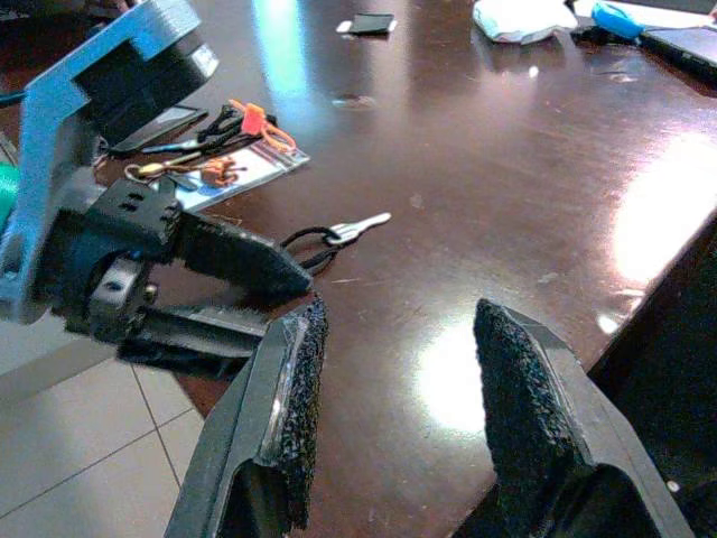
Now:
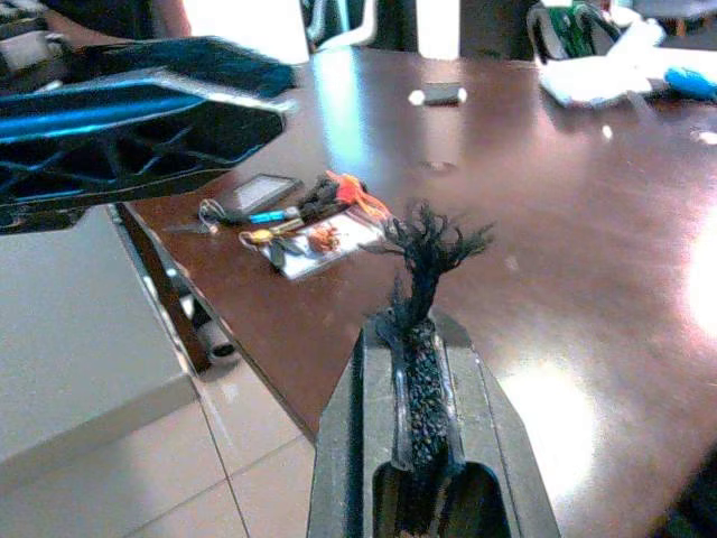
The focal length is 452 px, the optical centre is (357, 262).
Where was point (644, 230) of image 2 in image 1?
[552, 169]
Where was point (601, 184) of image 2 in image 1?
[517, 122]
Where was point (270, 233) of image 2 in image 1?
[162, 167]
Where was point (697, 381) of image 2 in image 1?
[577, 318]
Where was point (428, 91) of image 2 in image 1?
[358, 22]
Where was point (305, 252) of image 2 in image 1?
[198, 188]
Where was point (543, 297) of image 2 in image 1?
[443, 236]
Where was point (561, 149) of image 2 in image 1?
[484, 86]
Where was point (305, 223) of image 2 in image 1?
[204, 157]
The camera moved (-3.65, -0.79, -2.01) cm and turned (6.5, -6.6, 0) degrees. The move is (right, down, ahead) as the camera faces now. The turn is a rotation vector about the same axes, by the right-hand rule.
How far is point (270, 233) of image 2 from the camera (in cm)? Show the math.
Same point in image 1: (162, 167)
Lens distortion: small
With the camera's turn undone = (162, 167) rotated by (-6.5, 6.6, 0) degrees = (224, 222)
Parallax in x = 224 − 270 = -46 px
Pixels from centre = 224 − 357 = -133 px
Depth = (focal length × move right − pixels from centre × move ahead) / parallax = (452 × (-3.65) − (-133) × (-2.01)) / (-46) = (-1649.8 − 267.33) / (-46) = -1917.13 / (-46) = 41.7 cm
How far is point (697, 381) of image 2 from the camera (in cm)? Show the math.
Same point in image 1: (577, 318)
Lens distortion: small
With the camera's turn undone = (577, 318) rotated by (-6.5, 6.6, 0) degrees = (651, 377)
Parallax in x = 651 − 697 = -46 px
Pixels from centre = 651 − 357 = 294 px
Depth = (focal length × move right − pixels from centre × move ahead) / parallax = (452 × (-3.65) − 294 × (-2.01)) / (-46) = (-1649.8 − (-590.94)) / (-46) = -1058.86 / (-46) = 23.0 cm
